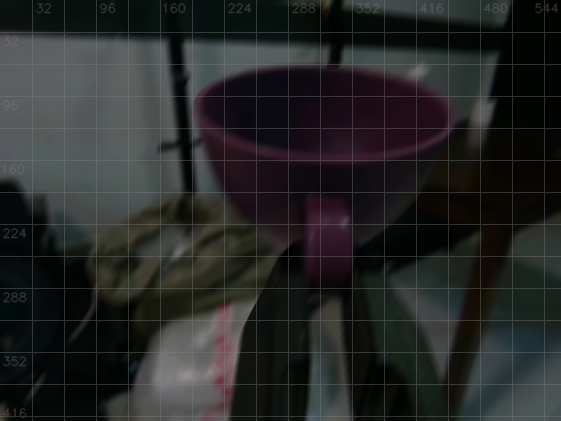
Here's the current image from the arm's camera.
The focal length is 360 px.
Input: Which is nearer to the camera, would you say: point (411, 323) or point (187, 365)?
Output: Point (411, 323).
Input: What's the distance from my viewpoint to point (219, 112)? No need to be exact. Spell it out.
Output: One hundred forty-six millimetres.
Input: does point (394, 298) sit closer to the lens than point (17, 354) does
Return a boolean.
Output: True
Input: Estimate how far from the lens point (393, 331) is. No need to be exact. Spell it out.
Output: Seventy-three millimetres.
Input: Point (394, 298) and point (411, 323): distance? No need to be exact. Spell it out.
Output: Seven millimetres.
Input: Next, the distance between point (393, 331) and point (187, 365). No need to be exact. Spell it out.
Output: Nine hundred thirty-seven millimetres.
